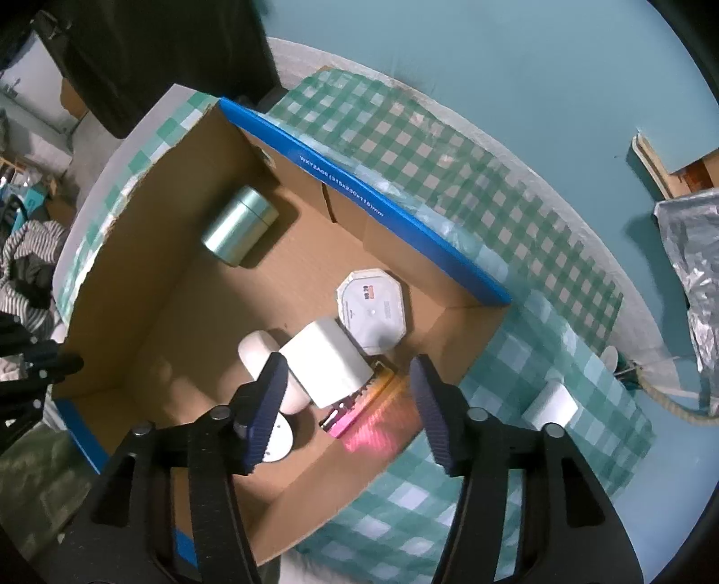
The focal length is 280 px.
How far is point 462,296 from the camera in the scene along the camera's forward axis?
6.53 inches

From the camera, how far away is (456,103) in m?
0.521

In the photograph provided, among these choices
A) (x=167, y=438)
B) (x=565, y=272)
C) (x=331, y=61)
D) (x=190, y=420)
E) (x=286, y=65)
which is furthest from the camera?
(x=286, y=65)

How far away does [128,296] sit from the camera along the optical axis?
18.4cm

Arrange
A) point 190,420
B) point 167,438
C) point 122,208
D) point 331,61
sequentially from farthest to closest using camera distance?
point 331,61 > point 190,420 > point 122,208 > point 167,438

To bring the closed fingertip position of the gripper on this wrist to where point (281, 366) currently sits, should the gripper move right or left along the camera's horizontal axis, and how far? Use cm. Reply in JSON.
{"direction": "left", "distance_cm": 2.9}

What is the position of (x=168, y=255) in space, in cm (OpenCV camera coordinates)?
(-15.8, -3.1, 20.6)

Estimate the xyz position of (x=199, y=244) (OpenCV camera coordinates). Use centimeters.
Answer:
(-14.3, -4.5, 23.6)

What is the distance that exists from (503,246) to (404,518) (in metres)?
0.580

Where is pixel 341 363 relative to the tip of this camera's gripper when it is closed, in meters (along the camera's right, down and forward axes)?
(-0.006, 0.014, 0.058)

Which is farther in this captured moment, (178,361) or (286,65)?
(286,65)

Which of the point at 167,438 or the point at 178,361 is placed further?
the point at 178,361

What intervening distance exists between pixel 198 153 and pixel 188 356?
18.6 centimetres

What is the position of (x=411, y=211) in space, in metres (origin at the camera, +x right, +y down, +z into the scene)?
(0.057, -0.071, 0.240)

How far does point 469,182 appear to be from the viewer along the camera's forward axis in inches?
22.35

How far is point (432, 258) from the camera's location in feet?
0.477

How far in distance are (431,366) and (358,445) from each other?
0.346ft

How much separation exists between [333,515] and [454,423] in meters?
0.102

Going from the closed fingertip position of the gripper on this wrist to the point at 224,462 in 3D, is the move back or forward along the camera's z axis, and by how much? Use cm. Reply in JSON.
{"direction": "back", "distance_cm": 7.3}

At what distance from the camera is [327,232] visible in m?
0.241

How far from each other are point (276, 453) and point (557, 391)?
0.868 ft

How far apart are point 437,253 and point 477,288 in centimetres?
2.9

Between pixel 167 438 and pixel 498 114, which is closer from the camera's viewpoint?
pixel 167 438

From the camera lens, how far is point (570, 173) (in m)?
0.436

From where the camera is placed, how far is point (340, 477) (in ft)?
0.499

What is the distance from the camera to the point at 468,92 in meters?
0.463

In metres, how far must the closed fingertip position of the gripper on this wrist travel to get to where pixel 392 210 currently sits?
0.078
